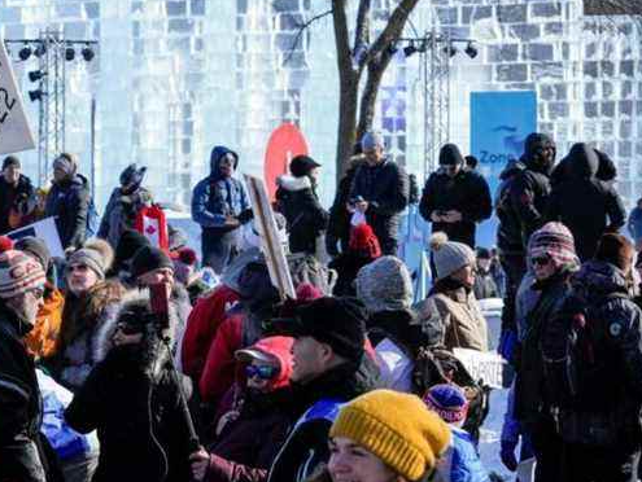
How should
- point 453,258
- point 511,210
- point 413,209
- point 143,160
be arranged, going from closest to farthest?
point 453,258 < point 511,210 < point 413,209 < point 143,160

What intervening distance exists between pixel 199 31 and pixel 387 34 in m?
2.79

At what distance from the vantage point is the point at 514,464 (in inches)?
440

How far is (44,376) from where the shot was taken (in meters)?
9.48

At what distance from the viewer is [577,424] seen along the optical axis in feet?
32.4

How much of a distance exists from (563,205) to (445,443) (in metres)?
11.2

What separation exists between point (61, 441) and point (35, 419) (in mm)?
1496

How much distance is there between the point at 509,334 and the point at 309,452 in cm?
736

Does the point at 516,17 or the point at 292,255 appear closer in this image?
the point at 292,255

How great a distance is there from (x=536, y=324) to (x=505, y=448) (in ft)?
4.43

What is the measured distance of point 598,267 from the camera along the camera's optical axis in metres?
9.77

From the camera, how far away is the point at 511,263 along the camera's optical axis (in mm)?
17263

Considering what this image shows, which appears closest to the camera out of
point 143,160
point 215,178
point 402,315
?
point 402,315

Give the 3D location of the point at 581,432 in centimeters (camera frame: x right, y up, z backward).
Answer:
(123, -90, -986)

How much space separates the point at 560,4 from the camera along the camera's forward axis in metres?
30.6

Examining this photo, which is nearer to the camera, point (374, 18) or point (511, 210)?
point (511, 210)

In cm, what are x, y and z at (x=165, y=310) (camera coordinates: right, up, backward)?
(-64, -29, -855)

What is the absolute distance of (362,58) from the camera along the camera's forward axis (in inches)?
1144

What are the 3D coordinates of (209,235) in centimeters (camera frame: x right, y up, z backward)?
(-109, 6, -2030)

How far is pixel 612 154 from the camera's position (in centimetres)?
3082

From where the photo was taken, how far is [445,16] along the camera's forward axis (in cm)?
3068

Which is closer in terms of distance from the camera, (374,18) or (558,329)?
(558,329)

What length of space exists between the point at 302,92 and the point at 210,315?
20.5m
